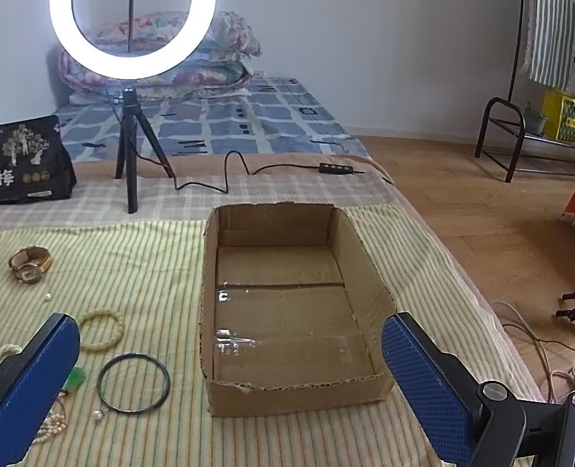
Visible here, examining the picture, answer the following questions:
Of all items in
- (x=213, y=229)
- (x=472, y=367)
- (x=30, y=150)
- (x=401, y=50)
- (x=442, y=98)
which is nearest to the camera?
(x=472, y=367)

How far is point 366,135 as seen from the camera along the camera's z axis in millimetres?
1948

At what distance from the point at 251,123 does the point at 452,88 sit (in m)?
1.470

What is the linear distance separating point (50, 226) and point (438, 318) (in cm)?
57.1

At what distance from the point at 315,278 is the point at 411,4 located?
1.777 metres

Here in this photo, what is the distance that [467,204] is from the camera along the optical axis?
54.28 inches

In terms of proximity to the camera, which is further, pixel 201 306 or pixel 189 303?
pixel 189 303

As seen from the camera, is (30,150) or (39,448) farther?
(30,150)

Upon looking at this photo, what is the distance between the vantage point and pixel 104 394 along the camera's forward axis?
0.925 feet

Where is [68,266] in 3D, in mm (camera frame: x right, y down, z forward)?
(-286, 48, 413)

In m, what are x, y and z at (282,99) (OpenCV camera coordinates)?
(-0.011, -0.497, 1.286)

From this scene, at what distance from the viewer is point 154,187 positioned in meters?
0.612

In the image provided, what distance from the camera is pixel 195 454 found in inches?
9.87

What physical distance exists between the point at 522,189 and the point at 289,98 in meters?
1.287

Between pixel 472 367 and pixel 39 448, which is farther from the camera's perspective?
pixel 472 367

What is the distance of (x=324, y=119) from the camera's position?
43.93 inches

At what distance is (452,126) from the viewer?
1.987 m

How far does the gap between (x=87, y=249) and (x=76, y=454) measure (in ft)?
0.983

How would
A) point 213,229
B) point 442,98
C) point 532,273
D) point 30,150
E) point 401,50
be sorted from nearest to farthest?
point 213,229 < point 30,150 < point 532,273 < point 401,50 < point 442,98

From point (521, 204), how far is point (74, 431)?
1787 millimetres

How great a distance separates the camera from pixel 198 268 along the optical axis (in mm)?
444

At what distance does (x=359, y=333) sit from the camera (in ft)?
1.223

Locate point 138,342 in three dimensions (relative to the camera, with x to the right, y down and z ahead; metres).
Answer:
(-0.149, 0.115, 0.337)
